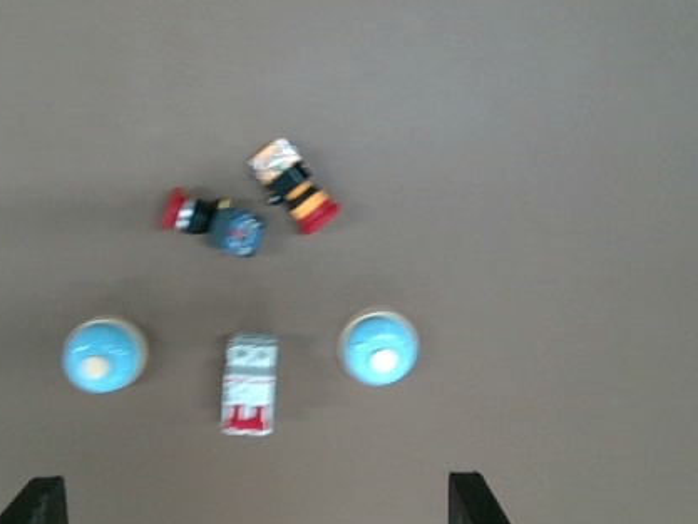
A grasp on the breaker seen at (250, 384) requires a jaw opening of about 1.6 inches.
The distance between the lens and the breaker seen at (250, 384) is 19.9 inches.
Based on the photo, the length of the breaker seen at (250, 384) is estimated at 3.1 inches.
